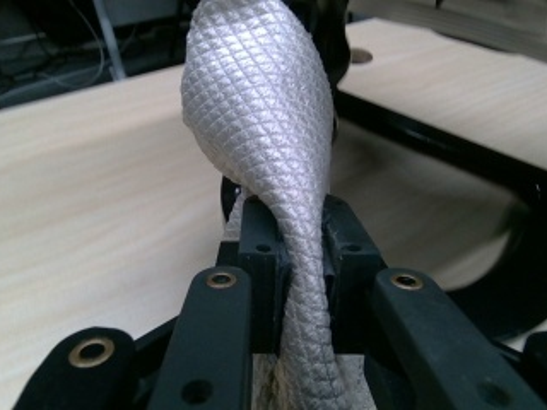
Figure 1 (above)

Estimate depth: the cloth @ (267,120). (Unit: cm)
9.5 centimetres.
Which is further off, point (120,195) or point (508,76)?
Point (508,76).
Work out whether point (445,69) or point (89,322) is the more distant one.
Point (445,69).
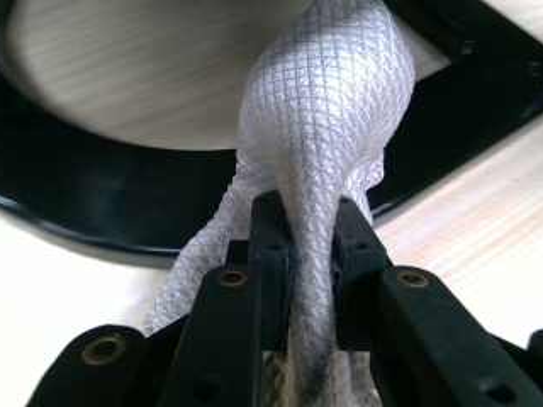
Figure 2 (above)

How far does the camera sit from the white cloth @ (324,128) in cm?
8.6 centimetres.
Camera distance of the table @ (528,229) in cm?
13.2 centimetres.
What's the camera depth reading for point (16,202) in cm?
11.7 centimetres.
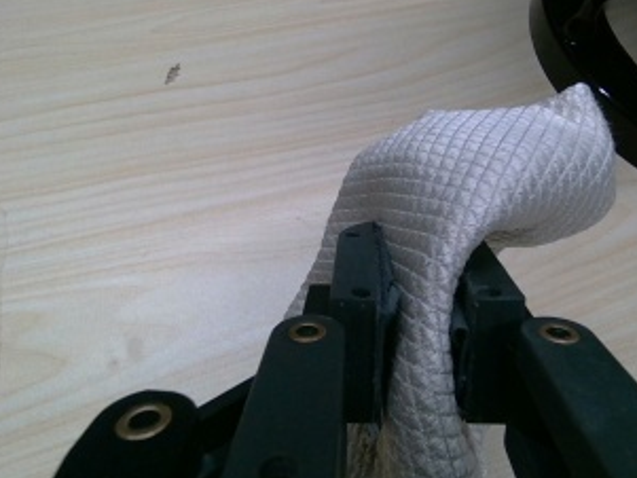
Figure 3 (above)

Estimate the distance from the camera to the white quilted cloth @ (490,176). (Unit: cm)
8.8 centimetres.
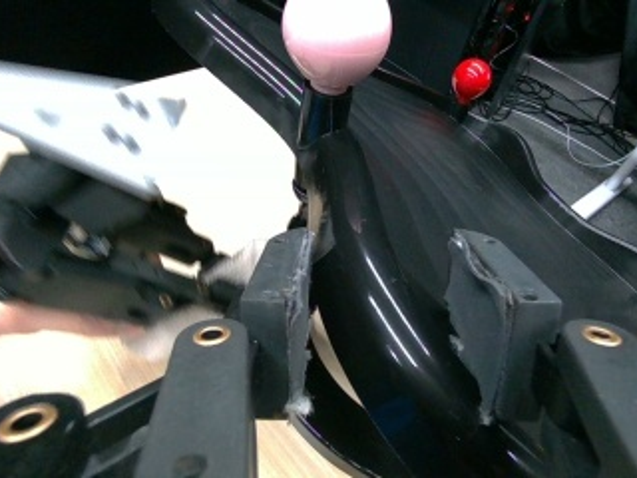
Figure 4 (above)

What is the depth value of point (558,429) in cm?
6.8 centimetres.
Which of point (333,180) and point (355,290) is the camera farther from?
Point (333,180).
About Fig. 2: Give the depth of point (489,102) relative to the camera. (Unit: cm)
14.8 centimetres.
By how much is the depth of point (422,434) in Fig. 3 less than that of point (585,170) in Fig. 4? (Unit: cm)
154.8 centimetres.
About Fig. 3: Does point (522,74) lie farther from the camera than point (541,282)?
Yes.
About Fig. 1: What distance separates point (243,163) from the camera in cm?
9.6 centimetres.
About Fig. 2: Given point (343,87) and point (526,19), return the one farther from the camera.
Point (526,19).
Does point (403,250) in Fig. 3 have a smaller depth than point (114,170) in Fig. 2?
Yes.
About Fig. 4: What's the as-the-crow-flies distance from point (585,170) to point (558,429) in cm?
188.2 centimetres.
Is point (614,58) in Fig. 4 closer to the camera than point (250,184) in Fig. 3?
No.
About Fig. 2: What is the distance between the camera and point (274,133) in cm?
9.1 centimetres.
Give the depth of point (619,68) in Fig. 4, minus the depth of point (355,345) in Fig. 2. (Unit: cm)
160.7 centimetres.
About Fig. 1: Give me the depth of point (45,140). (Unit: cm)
35.4 centimetres.
